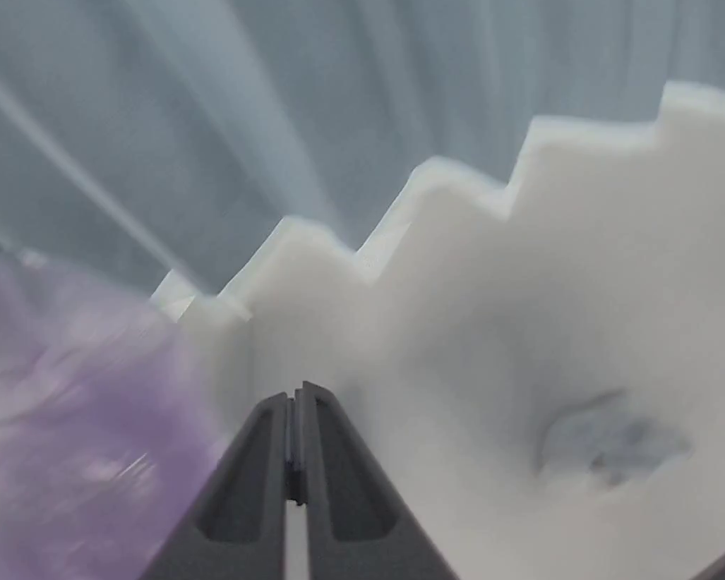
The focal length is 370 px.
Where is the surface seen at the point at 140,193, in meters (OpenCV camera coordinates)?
(-0.243, -0.099, 0.346)

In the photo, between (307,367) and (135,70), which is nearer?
(135,70)

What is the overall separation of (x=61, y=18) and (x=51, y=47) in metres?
0.03

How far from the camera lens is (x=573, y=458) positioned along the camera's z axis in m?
0.26

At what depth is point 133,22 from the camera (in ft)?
0.81

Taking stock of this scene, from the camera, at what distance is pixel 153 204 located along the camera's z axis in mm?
364

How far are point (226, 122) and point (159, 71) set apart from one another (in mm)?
95

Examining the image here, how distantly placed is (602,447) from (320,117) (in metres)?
0.37

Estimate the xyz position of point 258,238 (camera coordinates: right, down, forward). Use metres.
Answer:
(-0.143, -0.070, 0.494)

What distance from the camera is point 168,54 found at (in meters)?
0.29

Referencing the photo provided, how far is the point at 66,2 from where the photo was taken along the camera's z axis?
0.19 meters

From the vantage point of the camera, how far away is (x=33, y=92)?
21.3 cm

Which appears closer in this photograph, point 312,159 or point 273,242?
point 312,159

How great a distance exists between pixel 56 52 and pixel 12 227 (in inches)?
9.26

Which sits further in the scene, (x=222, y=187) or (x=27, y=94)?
(x=222, y=187)

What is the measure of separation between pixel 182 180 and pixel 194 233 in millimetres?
72

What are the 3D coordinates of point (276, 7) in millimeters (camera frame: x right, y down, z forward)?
(-62, -219, 228)

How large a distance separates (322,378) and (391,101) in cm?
30.8

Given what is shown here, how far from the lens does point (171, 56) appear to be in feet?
0.95

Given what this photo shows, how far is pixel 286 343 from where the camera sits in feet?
1.39

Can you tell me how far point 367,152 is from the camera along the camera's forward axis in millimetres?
388
